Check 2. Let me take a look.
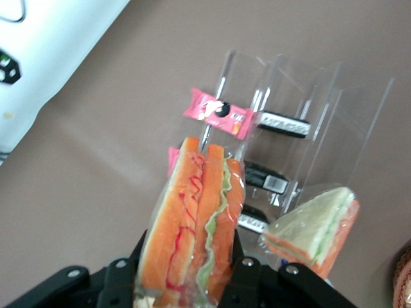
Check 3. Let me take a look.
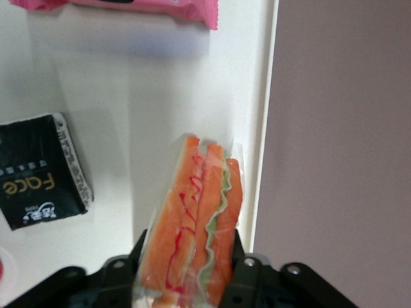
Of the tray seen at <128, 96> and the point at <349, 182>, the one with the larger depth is the point at <349, 182>.
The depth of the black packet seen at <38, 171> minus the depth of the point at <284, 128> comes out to -0.050 m.
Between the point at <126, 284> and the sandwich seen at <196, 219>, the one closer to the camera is the point at <126, 284>.
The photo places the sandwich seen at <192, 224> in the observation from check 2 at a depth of 0.130 m.
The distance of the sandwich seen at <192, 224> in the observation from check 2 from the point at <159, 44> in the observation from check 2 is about 0.469 m.
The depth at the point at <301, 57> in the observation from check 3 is 0.199 m.
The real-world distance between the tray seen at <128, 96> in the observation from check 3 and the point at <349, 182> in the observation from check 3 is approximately 0.212 m.
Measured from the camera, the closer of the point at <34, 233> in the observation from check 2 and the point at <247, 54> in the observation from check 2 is the point at <247, 54> in the observation from check 2.
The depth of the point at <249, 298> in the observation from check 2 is 0.077 m.
